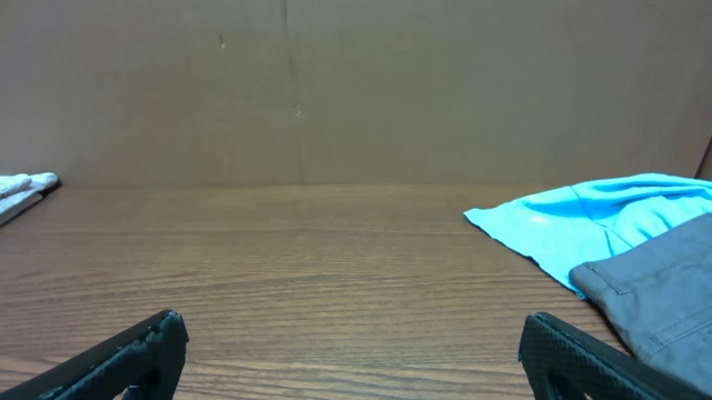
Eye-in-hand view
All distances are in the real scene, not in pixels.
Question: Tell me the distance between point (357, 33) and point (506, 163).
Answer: Around 31.6cm

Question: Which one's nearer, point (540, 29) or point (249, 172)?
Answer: Point (540, 29)

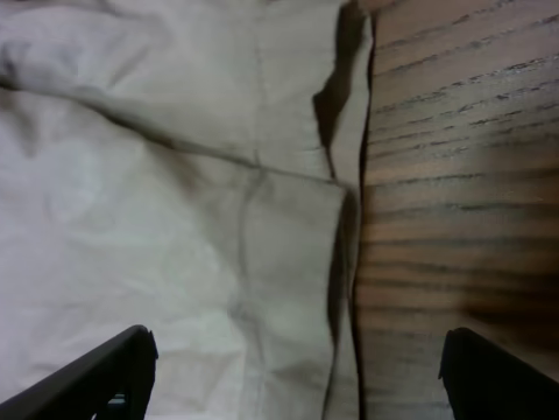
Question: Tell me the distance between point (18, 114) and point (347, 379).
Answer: Around 18.0cm

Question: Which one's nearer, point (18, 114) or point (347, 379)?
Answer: Point (347, 379)

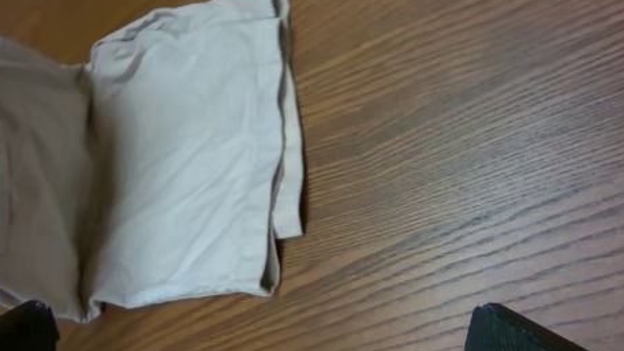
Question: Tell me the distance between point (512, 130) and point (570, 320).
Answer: Around 12.0cm

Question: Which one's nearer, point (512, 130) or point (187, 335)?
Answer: Point (512, 130)

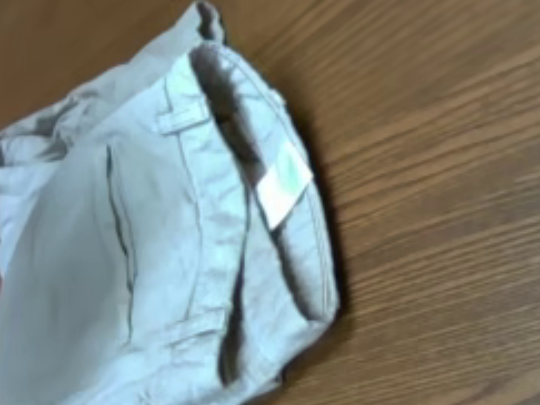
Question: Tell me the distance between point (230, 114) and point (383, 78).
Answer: Around 11.4cm

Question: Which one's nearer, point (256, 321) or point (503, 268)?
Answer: Point (503, 268)

